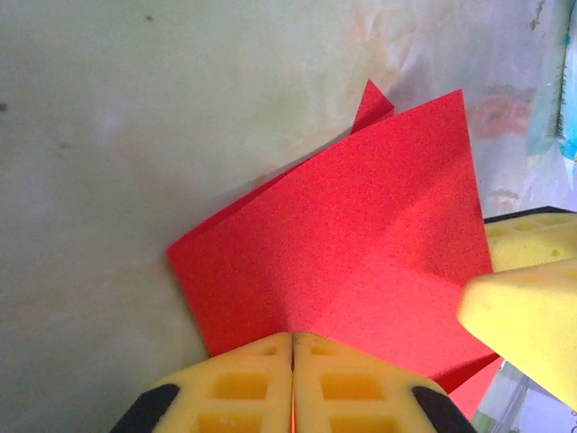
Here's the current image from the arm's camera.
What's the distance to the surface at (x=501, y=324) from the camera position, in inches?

3.8

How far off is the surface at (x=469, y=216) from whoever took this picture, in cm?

12.0

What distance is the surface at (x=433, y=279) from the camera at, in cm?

11.9

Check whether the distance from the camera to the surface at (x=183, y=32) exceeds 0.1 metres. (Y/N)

N

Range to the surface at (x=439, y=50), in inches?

4.8

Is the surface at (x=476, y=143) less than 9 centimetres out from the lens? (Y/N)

N

